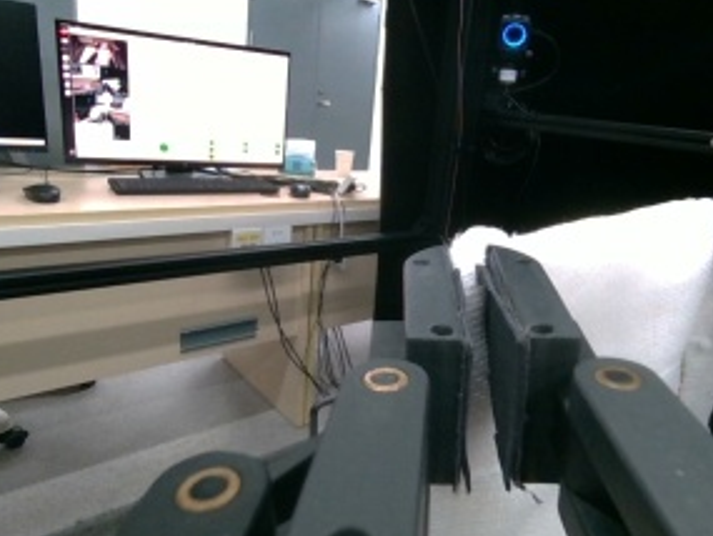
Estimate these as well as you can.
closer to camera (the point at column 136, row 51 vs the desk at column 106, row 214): the desk at column 106, row 214
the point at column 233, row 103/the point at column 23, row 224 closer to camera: the point at column 23, row 224
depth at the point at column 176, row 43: 1.54 metres
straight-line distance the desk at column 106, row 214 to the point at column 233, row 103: 0.58 metres
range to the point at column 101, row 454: 1.60 metres
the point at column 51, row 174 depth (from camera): 1.55 metres
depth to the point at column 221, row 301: 1.50 metres
